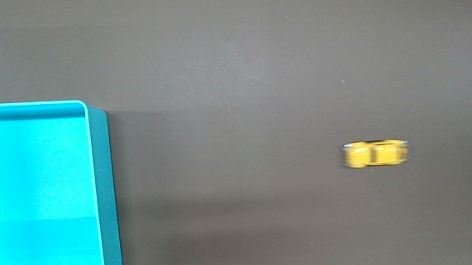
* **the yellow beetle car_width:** 4.5 centimeters.
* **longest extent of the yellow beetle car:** 12.2 centimeters.
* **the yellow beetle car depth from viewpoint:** 58.8 centimeters.
